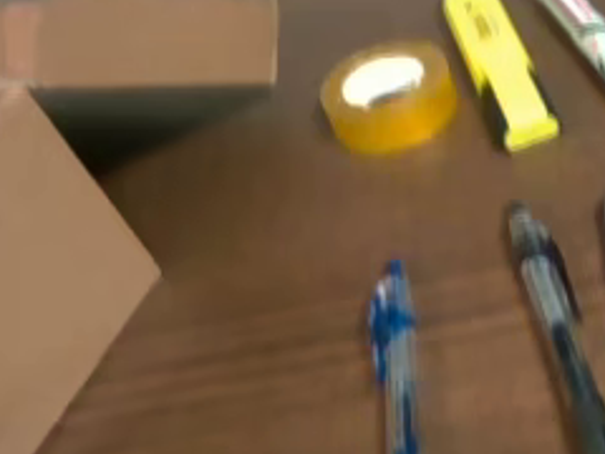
Quick check: width of the tape roll? Answer: 5.4 cm.
